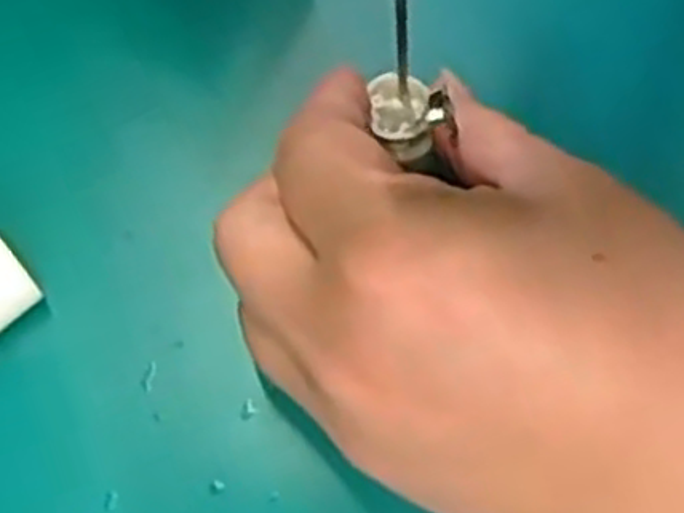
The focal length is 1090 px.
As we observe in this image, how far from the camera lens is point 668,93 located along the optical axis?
0.290m

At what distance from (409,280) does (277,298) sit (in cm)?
3.6

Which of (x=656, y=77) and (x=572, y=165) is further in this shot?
(x=656, y=77)

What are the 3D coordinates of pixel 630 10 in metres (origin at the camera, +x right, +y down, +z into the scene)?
(0.076, -0.065, 0.287)

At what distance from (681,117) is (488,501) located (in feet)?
0.428

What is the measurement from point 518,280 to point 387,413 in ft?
0.121

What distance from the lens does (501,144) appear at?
0.243m

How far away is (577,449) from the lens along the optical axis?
19.6cm

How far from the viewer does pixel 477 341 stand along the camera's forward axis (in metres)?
0.194

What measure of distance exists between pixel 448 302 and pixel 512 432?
27 mm

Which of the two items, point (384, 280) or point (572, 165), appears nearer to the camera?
point (384, 280)

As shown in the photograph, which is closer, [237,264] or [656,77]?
[237,264]

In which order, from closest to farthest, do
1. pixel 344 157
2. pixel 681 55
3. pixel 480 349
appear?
pixel 480 349 < pixel 344 157 < pixel 681 55

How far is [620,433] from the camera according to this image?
0.632 feet

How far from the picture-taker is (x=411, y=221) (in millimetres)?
200

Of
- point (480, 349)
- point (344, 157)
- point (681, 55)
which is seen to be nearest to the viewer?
point (480, 349)

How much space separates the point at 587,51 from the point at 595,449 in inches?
5.24

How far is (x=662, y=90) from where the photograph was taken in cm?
29.0

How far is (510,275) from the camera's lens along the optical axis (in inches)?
7.67

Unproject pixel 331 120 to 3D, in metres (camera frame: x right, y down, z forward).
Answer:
(-0.002, -0.029, 0.229)

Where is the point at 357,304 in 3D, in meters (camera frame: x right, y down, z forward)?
(0.003, 0.009, 0.199)

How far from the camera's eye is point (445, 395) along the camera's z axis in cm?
20.0
